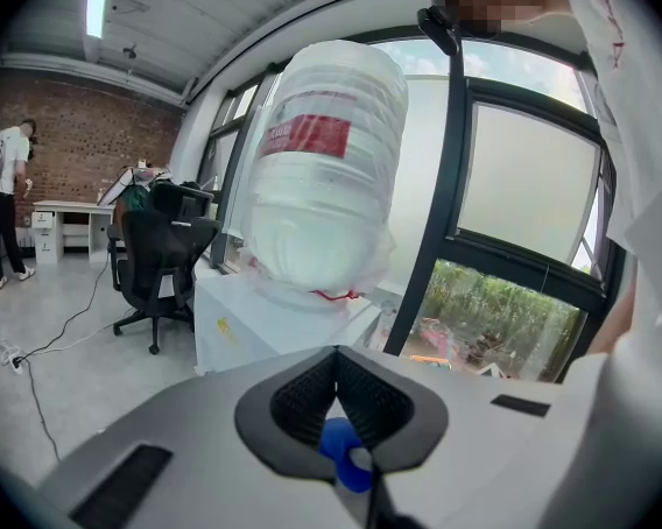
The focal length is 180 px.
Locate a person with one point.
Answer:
(5, 197)

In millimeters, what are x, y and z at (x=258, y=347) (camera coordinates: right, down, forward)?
(-88, 101, 194)

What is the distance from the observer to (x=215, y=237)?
93.6 centimetres

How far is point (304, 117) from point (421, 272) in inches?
25.08

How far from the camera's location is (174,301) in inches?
35.73

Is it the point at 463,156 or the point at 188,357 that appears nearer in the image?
the point at 463,156

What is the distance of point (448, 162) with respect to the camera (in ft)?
1.832

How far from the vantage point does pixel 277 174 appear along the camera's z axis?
0.217 m

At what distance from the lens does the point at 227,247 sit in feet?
5.297

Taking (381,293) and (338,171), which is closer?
(338,171)

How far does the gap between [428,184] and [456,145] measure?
21.1 centimetres

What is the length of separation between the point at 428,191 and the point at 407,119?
43.1cm

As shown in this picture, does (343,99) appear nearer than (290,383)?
No

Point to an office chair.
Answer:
[155, 262]

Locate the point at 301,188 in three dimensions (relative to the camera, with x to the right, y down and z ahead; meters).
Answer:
(-0.038, -0.097, 0.211)

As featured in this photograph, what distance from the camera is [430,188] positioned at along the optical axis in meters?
0.689

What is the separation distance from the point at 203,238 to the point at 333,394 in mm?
1075

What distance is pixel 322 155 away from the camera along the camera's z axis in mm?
199

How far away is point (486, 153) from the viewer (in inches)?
20.87
